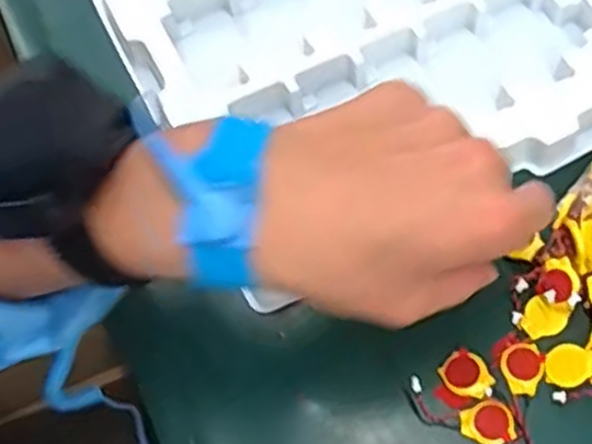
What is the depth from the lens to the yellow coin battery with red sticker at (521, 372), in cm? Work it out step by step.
Opposite edges: (521, 341), (521, 395)
True size across the line of sight ≈ 2.5 cm
Size in pixels = 395 - 341 = 54 px
Focal length ≈ 790 px
Distance = focal length · true size / size in pixels = 790 · 2.5 / 54 = 36.6 cm
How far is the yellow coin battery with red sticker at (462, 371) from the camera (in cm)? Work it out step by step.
Opposite edges: (448, 357), (487, 396)
True size across the line of sight ≈ 2.5 cm
Size in pixels = √((487 - 448)² + (396 - 357)²) = 55 px
Distance = focal length · true size / size in pixels = 790 · 2.5 / 55 = 35.9 cm
